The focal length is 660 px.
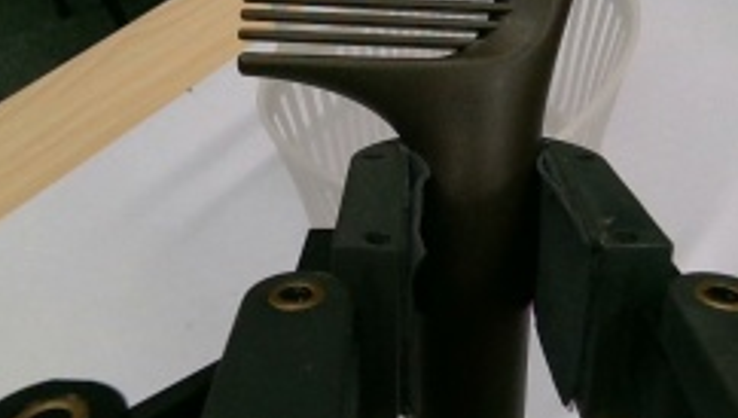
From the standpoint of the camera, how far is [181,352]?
26.7cm

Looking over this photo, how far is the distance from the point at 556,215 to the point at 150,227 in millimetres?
247

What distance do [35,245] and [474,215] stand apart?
265mm

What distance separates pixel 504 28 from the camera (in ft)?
0.318

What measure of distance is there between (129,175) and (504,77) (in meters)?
0.264

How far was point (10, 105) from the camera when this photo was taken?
39.4 cm

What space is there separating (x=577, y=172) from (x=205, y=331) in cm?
20.6

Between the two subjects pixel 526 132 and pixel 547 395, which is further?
pixel 547 395

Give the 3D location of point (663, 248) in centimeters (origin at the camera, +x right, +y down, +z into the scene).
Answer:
(3.5, 0.5, 7.5)

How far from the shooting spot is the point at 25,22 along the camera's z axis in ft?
4.897

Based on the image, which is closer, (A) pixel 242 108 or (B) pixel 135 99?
(A) pixel 242 108

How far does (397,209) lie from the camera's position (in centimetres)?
8.5

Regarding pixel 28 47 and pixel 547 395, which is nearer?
pixel 547 395

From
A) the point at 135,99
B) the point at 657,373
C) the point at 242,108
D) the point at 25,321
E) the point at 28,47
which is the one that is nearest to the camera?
the point at 657,373

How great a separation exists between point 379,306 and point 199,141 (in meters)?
0.269

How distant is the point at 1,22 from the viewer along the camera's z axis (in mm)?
1501

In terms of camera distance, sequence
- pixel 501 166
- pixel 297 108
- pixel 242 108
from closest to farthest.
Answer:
pixel 501 166
pixel 297 108
pixel 242 108

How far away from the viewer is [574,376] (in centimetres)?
8.3

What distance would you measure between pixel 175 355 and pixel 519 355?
193 millimetres

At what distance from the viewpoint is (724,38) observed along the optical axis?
0.332m

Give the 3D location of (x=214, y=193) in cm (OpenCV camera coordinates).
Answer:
(-7.0, -0.7, 31.1)

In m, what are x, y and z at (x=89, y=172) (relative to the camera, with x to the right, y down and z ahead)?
(-0.133, -0.018, 0.329)

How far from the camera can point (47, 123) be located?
382mm
